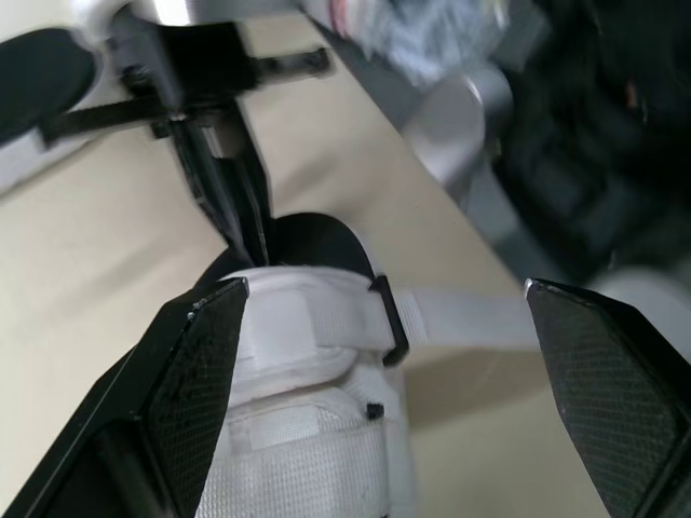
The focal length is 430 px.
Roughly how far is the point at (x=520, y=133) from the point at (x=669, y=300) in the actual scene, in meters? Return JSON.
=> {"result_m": 0.175}
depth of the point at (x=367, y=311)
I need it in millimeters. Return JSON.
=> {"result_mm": 129}
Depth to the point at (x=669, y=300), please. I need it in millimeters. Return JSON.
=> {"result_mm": 291}
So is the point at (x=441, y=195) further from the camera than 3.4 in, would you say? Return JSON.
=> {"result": true}
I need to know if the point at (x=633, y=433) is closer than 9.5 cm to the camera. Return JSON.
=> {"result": true}
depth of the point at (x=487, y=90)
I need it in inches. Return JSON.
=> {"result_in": 14.6}
